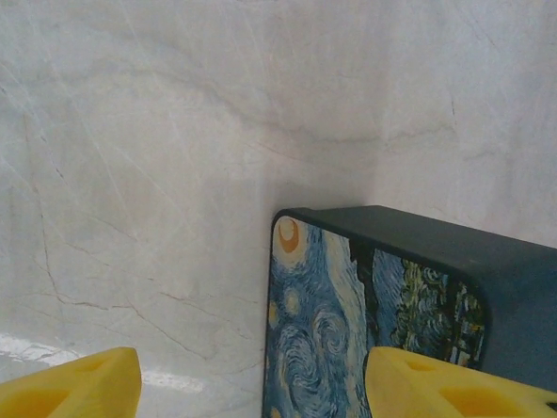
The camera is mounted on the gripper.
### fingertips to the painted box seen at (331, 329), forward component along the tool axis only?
7.2 cm

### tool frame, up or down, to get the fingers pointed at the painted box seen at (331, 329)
down

